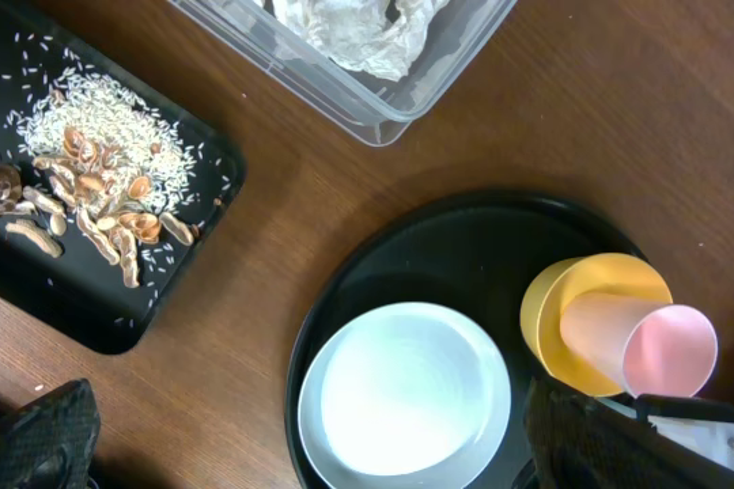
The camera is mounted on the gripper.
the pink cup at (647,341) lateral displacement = 24.1 cm right
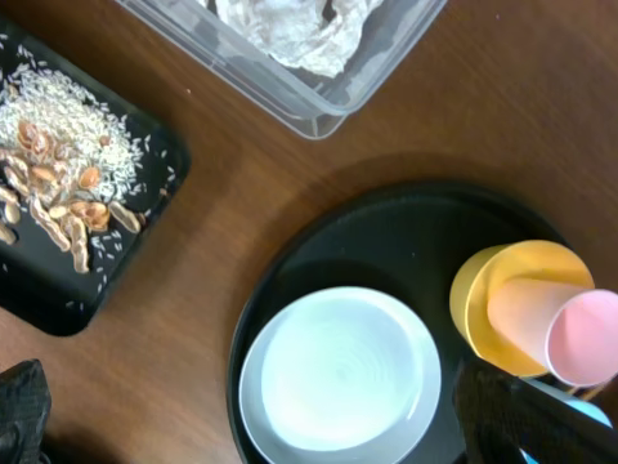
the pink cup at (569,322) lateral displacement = 24.0 cm right
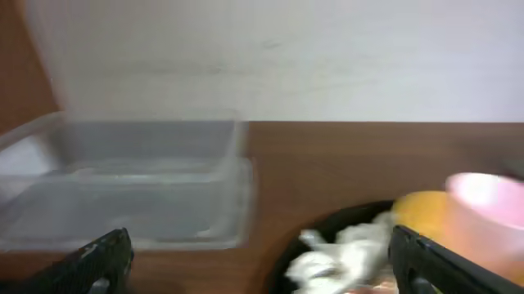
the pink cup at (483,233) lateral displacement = 18.9 cm right
